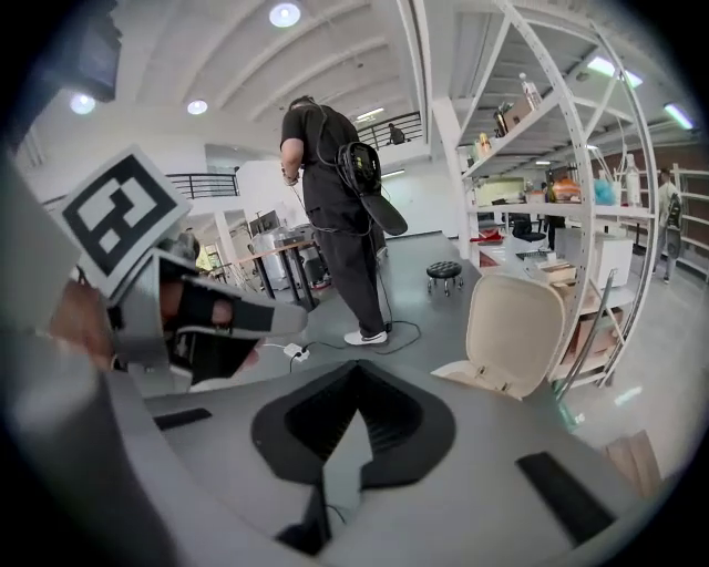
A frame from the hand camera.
Please tell me the depth of point (225, 176) as seen from the camera. I need it in centimeters. Format: JSON
Answer:
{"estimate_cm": 424.8}
Please tell me the depth of point (254, 313) as seen from the camera. I need it in centimeters. Format: JSON
Answer:
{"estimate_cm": 10.7}
Please tell me the depth of point (317, 182) as seen from the camera. I need it in centimeters. Format: JSON
Answer:
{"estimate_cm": 76.7}
Please tell me the depth of point (424, 367) as seen from the camera. I need it in centimeters. Format: JSON
Answer:
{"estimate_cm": 78.7}
